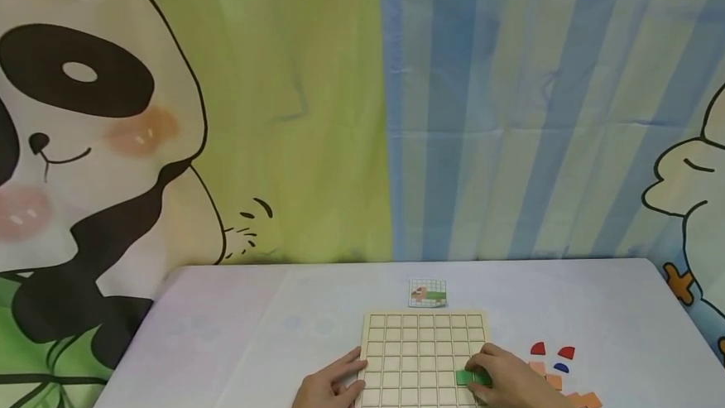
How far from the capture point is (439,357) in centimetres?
61.2

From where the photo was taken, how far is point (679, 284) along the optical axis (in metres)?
0.683

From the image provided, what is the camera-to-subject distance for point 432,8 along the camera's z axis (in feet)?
1.593

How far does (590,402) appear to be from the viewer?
0.514 metres

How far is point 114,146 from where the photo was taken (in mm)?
609

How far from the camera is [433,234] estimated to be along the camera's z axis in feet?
2.418

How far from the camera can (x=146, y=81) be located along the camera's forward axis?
608 millimetres

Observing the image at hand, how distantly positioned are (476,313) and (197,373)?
0.467m

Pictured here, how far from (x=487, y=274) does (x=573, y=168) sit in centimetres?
28.4

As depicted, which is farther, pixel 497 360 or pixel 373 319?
pixel 373 319

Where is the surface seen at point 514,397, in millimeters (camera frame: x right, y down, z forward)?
(200, 286, 466)

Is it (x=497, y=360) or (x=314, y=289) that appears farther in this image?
(x=314, y=289)

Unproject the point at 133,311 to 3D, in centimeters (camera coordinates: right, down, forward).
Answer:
(-37.4, 20.1, 70.8)

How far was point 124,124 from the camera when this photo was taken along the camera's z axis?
1.998ft

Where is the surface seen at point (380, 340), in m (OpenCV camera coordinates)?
(0.030, 0.259, 0.646)

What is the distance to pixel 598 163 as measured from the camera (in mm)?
639

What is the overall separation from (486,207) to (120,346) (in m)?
0.660

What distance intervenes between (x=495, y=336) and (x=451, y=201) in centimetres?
27.6

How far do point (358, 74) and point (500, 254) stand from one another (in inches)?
19.08

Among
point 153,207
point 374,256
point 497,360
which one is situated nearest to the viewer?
point 497,360

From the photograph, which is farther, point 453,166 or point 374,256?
point 374,256

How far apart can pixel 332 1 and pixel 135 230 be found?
0.486 metres

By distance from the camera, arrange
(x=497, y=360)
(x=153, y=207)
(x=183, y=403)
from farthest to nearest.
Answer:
(x=153, y=207) → (x=183, y=403) → (x=497, y=360)
